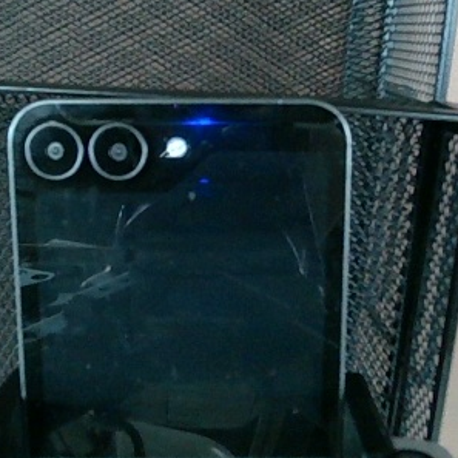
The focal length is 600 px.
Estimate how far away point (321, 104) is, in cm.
13.2
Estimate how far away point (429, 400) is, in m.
0.178
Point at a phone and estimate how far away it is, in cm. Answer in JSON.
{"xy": [182, 225], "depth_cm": 13.6}
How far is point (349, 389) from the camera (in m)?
0.139
